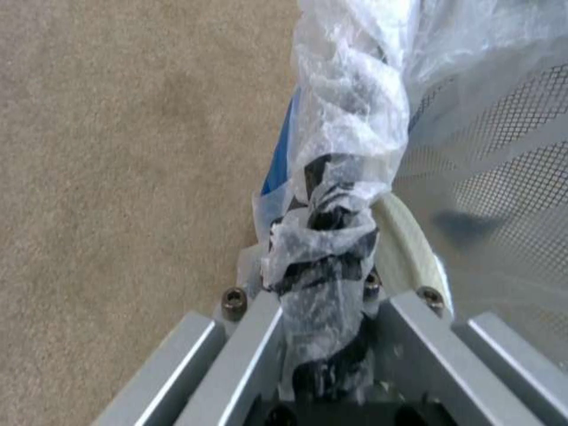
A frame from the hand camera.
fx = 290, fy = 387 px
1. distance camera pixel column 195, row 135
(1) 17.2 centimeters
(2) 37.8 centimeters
2
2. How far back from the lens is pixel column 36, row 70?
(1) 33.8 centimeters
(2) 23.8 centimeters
1
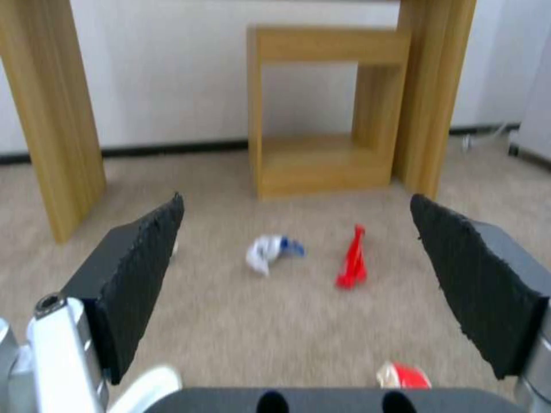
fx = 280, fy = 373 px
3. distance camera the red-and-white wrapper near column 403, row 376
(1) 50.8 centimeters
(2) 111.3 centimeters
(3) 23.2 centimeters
1
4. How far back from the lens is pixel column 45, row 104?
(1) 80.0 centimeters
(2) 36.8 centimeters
1
